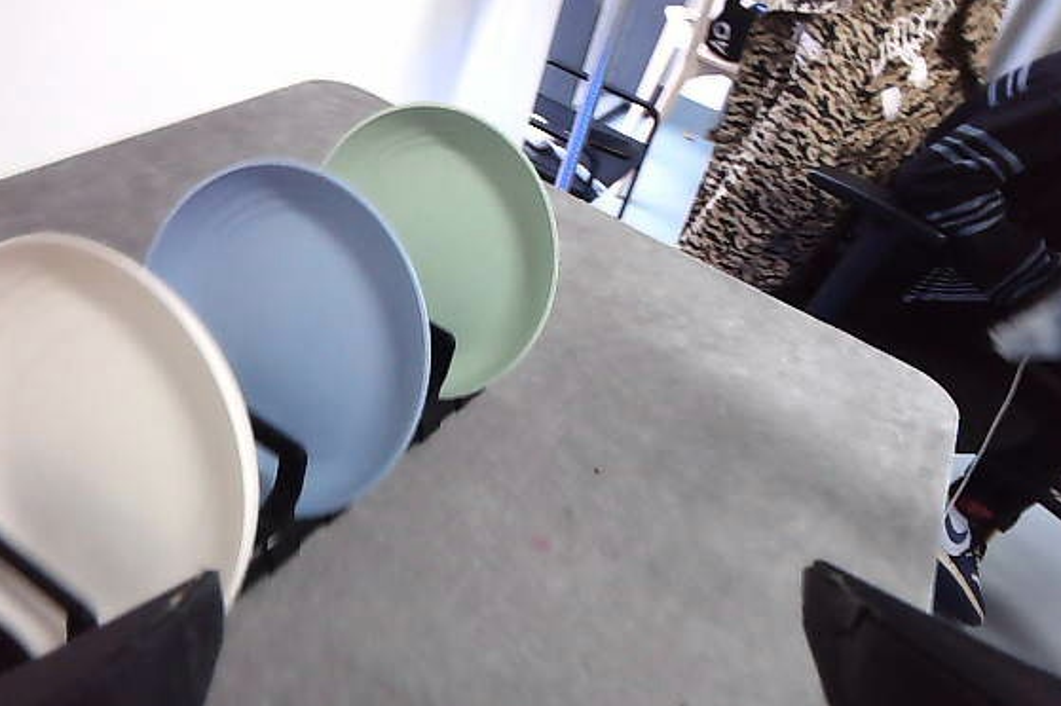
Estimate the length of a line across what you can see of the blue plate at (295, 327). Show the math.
True size ≈ 19.7 cm
Edge pixels: (226, 170), (393, 464)
Apparent size = √((393 − 226)² + (464 − 170)²) = 338 px
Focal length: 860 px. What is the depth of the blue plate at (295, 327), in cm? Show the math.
Depth = focal length × true size ÷ apparent size = 860 × 19.7 ÷ 338 = 50.1 cm
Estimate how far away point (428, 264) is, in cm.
60.7
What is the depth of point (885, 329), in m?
1.501
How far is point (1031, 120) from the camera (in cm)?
118.0
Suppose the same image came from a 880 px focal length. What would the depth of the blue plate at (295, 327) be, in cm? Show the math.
Depth = focal length × true size ÷ apparent size = 880 × 19.7 ÷ 338 = 51.3 cm
